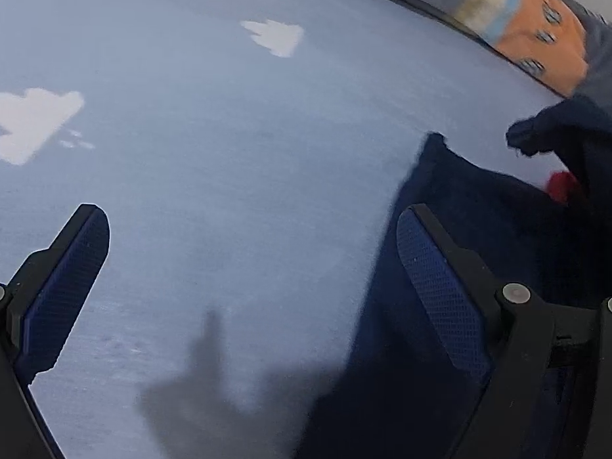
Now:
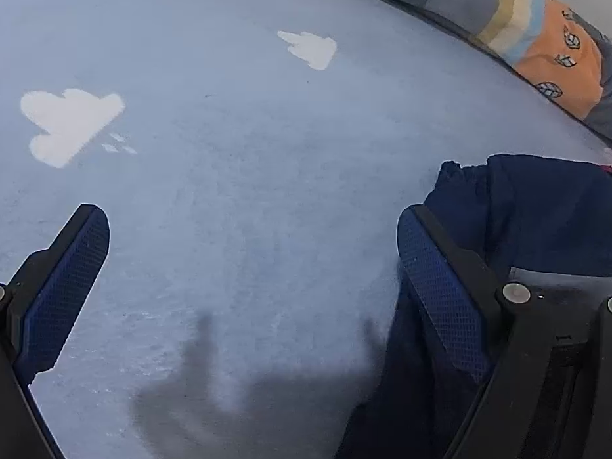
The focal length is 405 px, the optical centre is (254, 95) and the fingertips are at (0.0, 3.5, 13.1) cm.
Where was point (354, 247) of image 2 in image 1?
[312, 235]
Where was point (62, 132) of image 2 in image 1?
[22, 131]
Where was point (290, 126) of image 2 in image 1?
[252, 115]
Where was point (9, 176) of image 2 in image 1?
out of view
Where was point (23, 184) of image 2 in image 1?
out of view
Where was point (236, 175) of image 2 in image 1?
[193, 167]
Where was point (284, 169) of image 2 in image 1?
[244, 159]
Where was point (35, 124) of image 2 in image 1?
out of view
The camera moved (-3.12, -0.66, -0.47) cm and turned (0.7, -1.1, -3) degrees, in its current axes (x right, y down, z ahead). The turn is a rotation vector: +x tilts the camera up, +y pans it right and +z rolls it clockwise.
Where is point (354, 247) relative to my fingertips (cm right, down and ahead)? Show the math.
Match in image 1: (312, 235)
Lens distortion: too large to triangulate
Estimated depth ~ 29.9 cm
Right of the camera ~ 8.0 cm
Down from the camera ~ 12.2 cm
From the fingertips = (right, down, depth) - fingertips = (8.0, 12.2, 29.9) - (0.0, 3.5, 13.1) = (8.0, 8.7, 16.8) cm
Between the fingers? no
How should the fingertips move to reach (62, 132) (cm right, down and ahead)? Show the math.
Match in image 1: (22, 131)
Lens distortion: too large to triangulate
Estimated depth ~ 31.5 cm
Right of the camera ~ -16.3 cm
Down from the camera ~ 3.2 cm
From the fingertips = (right, down, depth) - fingertips = (-16.3, 3.2, 31.5) - (0.0, 3.5, 13.1) = (-16.3, -0.3, 18.4) cm
Between the fingers? no
